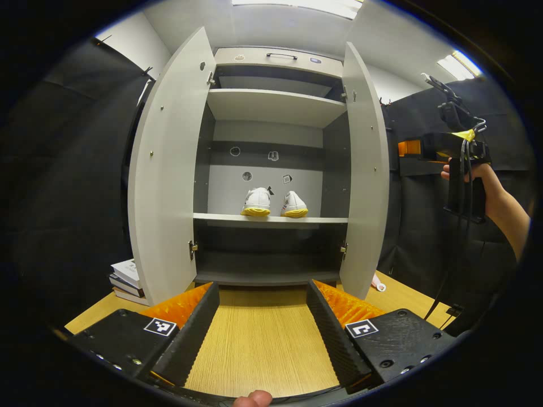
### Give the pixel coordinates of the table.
260,339

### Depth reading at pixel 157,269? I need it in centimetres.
26.3 cm

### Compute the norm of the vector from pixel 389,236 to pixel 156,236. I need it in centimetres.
134.4 cm

